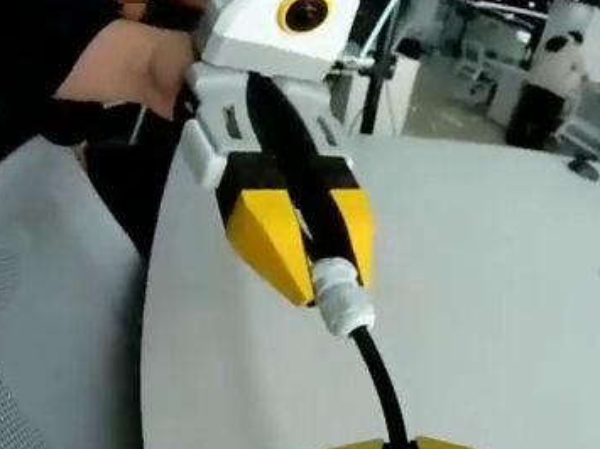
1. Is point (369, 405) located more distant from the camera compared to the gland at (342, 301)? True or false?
true
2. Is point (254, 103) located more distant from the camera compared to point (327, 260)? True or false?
true
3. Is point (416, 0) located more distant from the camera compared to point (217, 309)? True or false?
true
